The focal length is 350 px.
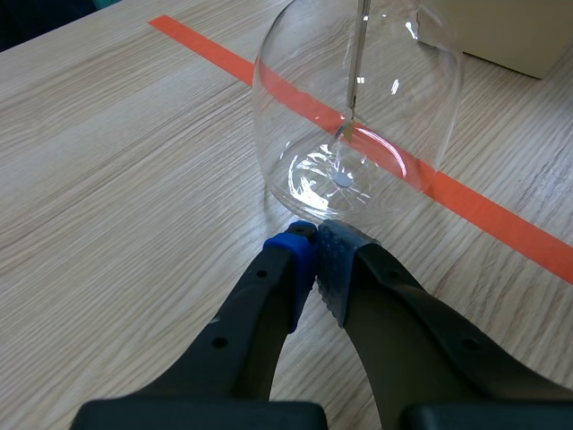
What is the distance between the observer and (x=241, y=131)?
0.755 feet

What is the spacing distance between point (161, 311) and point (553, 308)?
177mm

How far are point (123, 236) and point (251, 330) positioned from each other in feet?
0.45

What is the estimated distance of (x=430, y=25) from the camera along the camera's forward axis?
26.6 cm

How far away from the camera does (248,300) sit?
96 mm

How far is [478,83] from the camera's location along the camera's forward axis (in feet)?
0.80

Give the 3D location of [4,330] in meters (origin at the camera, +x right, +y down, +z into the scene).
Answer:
(-0.136, 0.051, 0.166)

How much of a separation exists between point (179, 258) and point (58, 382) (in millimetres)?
73

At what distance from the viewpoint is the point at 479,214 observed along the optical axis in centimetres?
18.3

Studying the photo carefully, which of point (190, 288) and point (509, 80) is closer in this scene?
point (190, 288)

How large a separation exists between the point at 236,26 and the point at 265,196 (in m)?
0.19

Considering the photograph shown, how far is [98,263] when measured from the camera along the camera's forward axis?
0.18 m

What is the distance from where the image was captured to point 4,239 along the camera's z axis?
195 mm

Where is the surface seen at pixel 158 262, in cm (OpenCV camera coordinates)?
(-6.7, 2.0, 18.1)

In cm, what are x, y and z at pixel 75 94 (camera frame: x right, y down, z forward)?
(-16.4, -9.8, 26.6)

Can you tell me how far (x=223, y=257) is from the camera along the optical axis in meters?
0.18

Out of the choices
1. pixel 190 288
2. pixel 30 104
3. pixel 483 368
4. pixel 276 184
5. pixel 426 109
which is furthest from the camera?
pixel 30 104

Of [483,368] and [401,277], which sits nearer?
[483,368]

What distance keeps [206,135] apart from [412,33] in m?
0.19

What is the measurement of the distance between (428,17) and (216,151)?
192 mm

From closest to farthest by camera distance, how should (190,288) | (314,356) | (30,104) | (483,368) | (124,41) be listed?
(483,368) < (314,356) < (190,288) < (30,104) < (124,41)

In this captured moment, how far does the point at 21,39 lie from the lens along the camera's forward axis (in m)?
0.35
